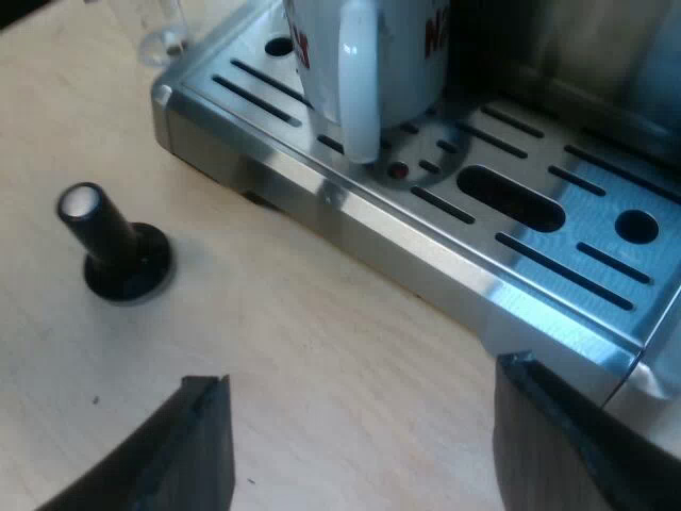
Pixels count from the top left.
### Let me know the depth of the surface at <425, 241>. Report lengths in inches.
12.1

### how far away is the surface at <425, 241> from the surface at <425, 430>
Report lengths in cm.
9.3

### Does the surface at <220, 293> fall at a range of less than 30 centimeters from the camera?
no

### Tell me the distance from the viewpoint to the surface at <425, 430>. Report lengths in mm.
318

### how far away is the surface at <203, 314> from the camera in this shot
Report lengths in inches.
14.1

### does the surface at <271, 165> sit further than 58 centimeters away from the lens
no

